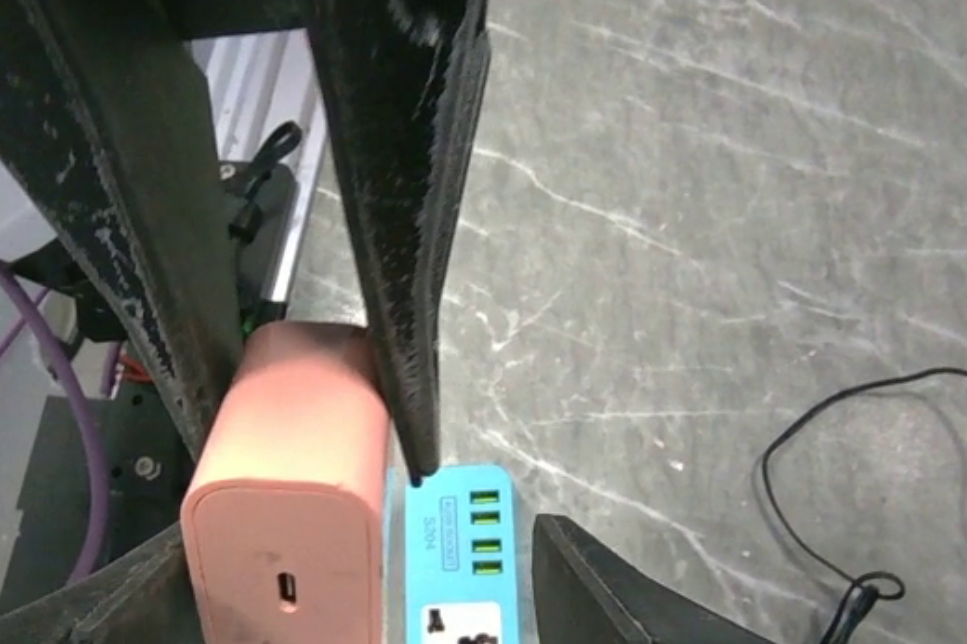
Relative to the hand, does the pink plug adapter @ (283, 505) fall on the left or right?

Left

